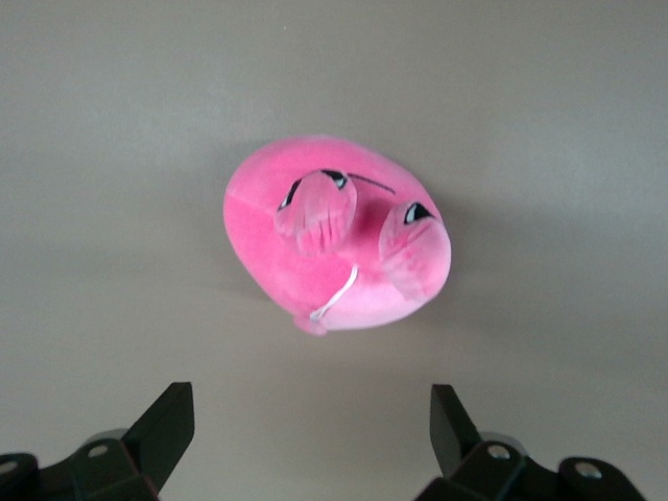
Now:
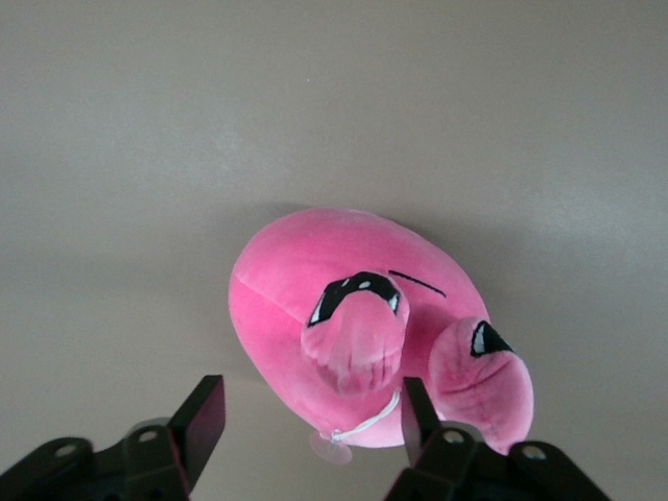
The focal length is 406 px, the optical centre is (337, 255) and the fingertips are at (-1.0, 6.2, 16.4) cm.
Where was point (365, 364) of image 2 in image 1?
[314, 221]
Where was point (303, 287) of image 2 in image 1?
[278, 191]
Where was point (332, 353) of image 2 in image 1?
[293, 222]
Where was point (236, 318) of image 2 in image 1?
[229, 228]
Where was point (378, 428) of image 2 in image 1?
[346, 302]
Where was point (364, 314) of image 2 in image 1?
[314, 186]
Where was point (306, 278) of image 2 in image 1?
[280, 183]
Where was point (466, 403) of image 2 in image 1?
[399, 260]
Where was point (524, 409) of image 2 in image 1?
[440, 258]
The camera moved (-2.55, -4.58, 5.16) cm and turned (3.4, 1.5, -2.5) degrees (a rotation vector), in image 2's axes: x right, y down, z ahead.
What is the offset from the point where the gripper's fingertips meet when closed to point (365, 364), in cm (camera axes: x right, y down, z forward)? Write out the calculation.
Match in image 1: (314, 221)
Lens distortion: small
With the camera's turn undone = (314, 221) rotated by (-3.4, -1.5, 2.5) degrees = (304, 244)
Disparity in y = 244 - 364 = -120 px
Pixels from centre = 244 - 255 = -11 px
Depth = (focal length × move down - pixels from centre × move ahead) / disparity = (406 × (-4.58) - (-11) × 5.16) / (-120) = (-1859.48 - (-56.76)) / (-120) = -1802.72 / (-120) = 15.0 cm
Right of the camera = (x - centre x) × depth / focal length = (365 - 337) × 15.0 / 406 = 1.0 cm
Down from the camera = (y - centre y) × depth / focal length = (364 - 255) × 15.0 / 406 = 4.0 cm
From the fingertips = (right, down, depth) - fingertips = (1.0, 4.0, 15.0) - (-1.0, 6.2, 16.4) = (2.0, -2.2, -1.4) cm
Between the fingers? no
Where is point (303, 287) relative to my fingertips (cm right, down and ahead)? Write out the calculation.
Match in image 1: (278, 191)
Lens distortion: small
With the camera's turn undone = (278, 191) rotated by (-3.4, -1.5, 2.5) degrees = (270, 213)
Disparity in y = 213 - 287 = -74 px
Pixels from centre = 213 - 255 = -42 px
Depth = (focal length × move down - pixels from centre × move ahead) / disparity = (406 × (-4.58) - (-42) × 5.16) / (-74) = (-1859.48 - (-216.72)) / (-74) = -1642.76 / (-74) = 22.2 cm
Right of the camera = (x - centre x) × depth / focal length = (303 - 337) × 22.2 / 406 = -1.9 cm
Down from the camera = (y - centre y) × depth / focal length = (287 - 255) × 22.2 / 406 = 1.7 cm
From the fingertips = (right, down, depth) - fingertips = (-1.9, 1.7, 22.2) - (-1.0, 6.2, 16.4) = (-0.9, -4.5, 5.8) cm
Between the fingers? no
